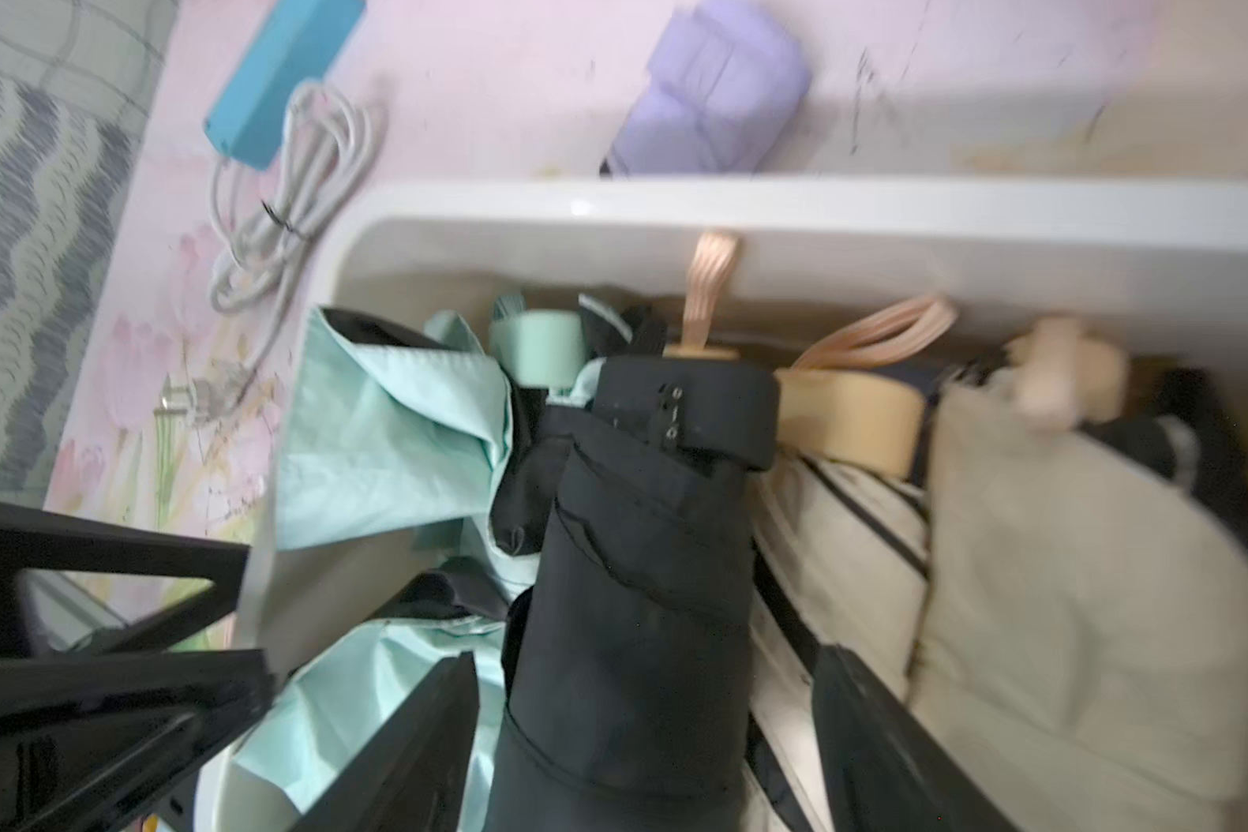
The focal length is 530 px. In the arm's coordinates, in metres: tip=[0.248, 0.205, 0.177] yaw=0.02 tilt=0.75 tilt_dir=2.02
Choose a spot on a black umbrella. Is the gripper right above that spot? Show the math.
Black umbrella: at (626, 614)
Going straight down, the gripper lands at: (668, 659)
Gap right in the image ≈ -0.008 m
Gap up in the image ≈ 0.007 m
Image right, in the arm's axes = (cos(yaw), sin(yaw)) = (cos(0.02), sin(0.02)) = (1.000, 0.020)
Image up, in the arm's axes = (-sin(yaw), cos(yaw)) = (-0.020, 1.000)
Move = gap right * image right + gap up * image up = -0.008 * (1.000, 0.020) + 0.007 * (-0.020, 1.000) = (-0.008, 0.007) m
Target = tip + move = (0.248, 0.205) + (-0.008, 0.007) = (0.240, 0.212) m
Distance to move = sqrt((-0.008)^2 + 0.007^2) = 0.011 m
Lined up (within 0.02 m)? 0.011 < 0.02, so yes
